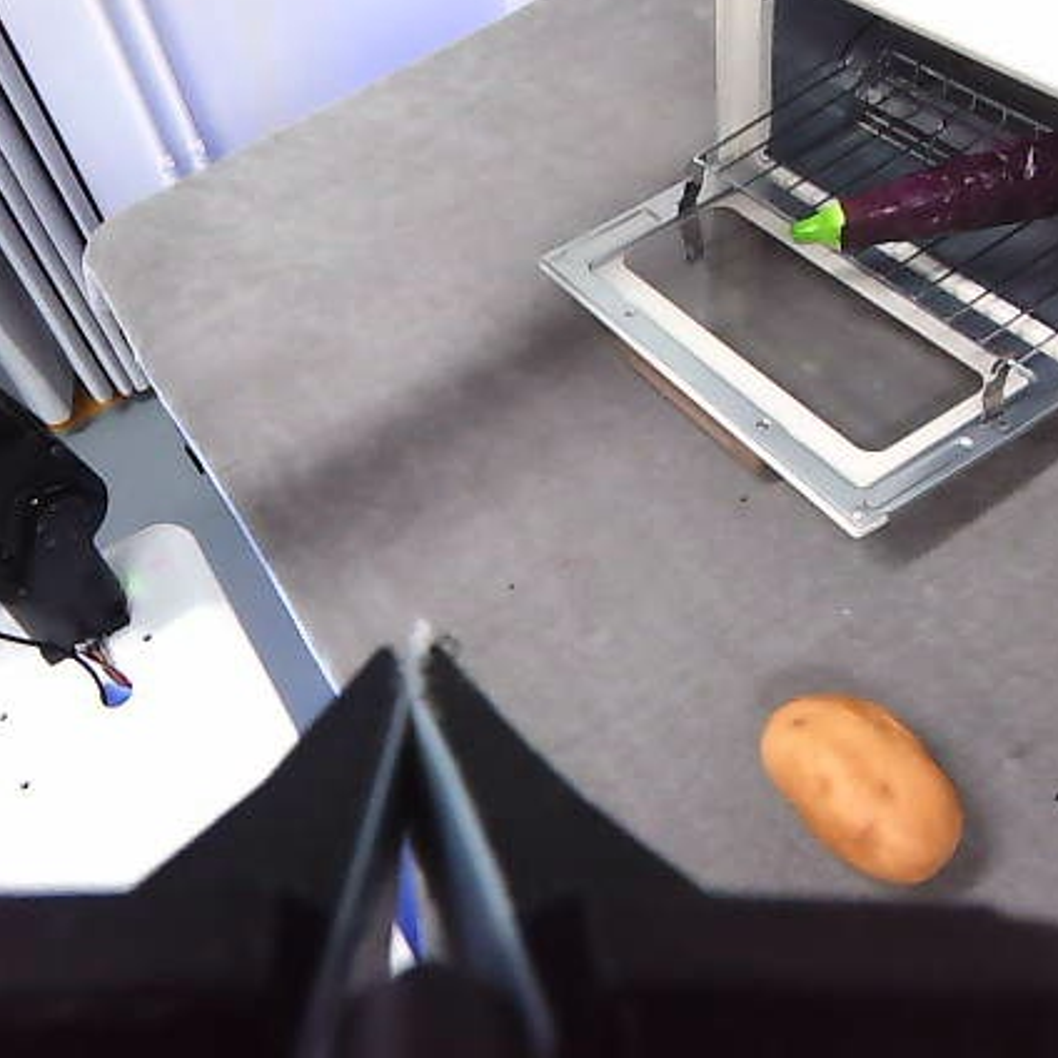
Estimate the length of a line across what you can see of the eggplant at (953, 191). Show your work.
Physical size ≈ 4.0 cm
Edges: (947, 161), (962, 232)
Apparent size = √((962 - 947)² + (232 - 161)²) = 73 px
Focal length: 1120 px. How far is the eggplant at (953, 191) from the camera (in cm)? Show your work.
Depth = focal length · physical size / apparent size = 1120 · 4.0 / 73 = 61.4 cm
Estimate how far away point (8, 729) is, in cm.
65.0
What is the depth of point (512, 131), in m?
0.92
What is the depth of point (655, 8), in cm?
98.8
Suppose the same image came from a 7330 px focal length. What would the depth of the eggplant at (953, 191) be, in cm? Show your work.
Depth = focal length · physical size / apparent size = 7330 · 4.0 / 73 = 401.6 cm
